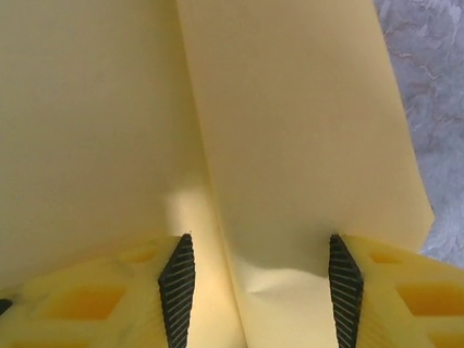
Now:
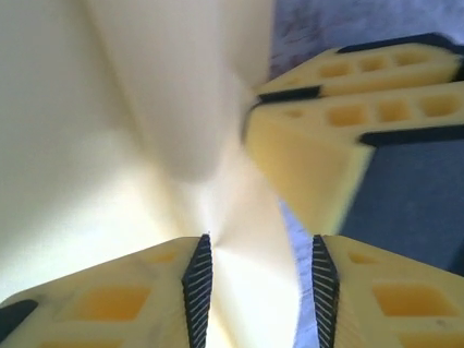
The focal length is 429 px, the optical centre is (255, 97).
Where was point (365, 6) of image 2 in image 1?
[429, 11]
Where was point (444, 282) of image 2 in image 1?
on the gripper
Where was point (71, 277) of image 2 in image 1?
on the gripper
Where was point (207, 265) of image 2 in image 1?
on the gripper
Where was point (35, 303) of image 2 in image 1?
on the gripper
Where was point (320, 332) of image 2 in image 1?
on the gripper
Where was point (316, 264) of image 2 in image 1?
on the gripper
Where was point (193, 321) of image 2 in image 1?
on the gripper
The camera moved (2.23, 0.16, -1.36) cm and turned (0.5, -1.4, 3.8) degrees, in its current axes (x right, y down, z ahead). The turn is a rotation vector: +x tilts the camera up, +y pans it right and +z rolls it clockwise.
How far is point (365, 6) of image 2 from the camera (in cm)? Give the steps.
Same point in image 1: (429, 11)
Lens distortion: small
Corrected for the turn = (429, 11) rotated by (-0.5, 1.4, -3.8) degrees = (435, 2)
Shift in x = 435 - 365 = 70 px
Pixels from centre = 435 - 255 = 180 px
Depth = (focal length * move right - pixels from centre * move ahead) / shift = (429 * 2.23 - 180 * (-1.36)) / 70 = (956.67 - (-244.8)) / 70 = 1201.47 / 70 = 17.2 cm
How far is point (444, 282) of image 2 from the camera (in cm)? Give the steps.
Same point in image 1: it moves with the camera, so can't triangulate
Depth ~ 6.7 cm
